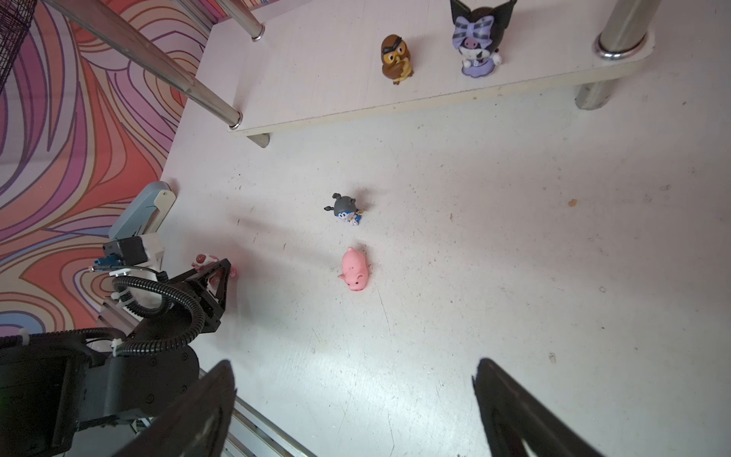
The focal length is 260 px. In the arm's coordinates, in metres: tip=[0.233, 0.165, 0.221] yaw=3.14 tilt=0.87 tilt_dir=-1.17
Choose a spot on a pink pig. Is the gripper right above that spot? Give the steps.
Pink pig: pixel (355, 271)
Going straight down, the gripper lands at: (438, 338)
Offset right in the image ≈ -0.088 m
Offset up in the image ≈ 0.070 m
Image right, in the arm's axes = (cos(yaw), sin(yaw)) = (cos(3.14), sin(3.14)) = (-1.000, 0.002)
Image up, in the arm's axes = (-sin(yaw), cos(yaw)) = (-0.002, -1.000)
Move = offset right × image right + offset up × image up = -0.088 × (-1.000, 0.002) + 0.070 × (-0.002, -1.000) = (0.088, -0.070) m
Goal = tip + move = (0.233, 0.165) + (0.088, -0.070) = (0.321, 0.095) m
Length of the move = √(0.088² + (-0.070)²) = 0.112 m
Lined up (within 0.02 m)? 0.112 ≥ 0.02, so no
